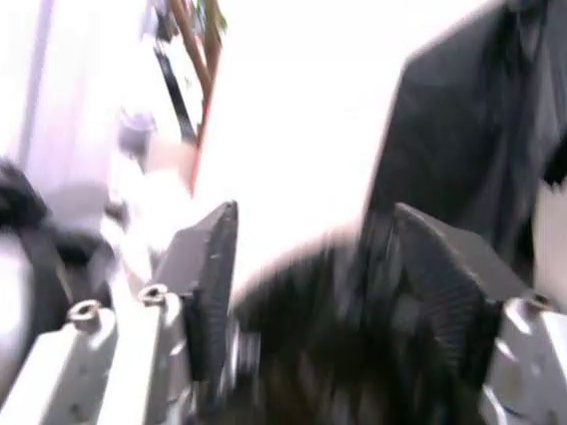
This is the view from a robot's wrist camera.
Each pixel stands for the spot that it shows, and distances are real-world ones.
[INFO] distance point (478,34) to point (564,167): 0.174 meters
[INFO] sensor-to-point (385,167) distance: 0.489 meters
[INFO] point (310,177) depth (from camera): 0.596 meters
[INFO] true distance point (408,10) to point (382,47): 0.054 meters
[INFO] point (473,1) depth: 0.475 meters
[INFO] range to point (478,34): 0.448 meters
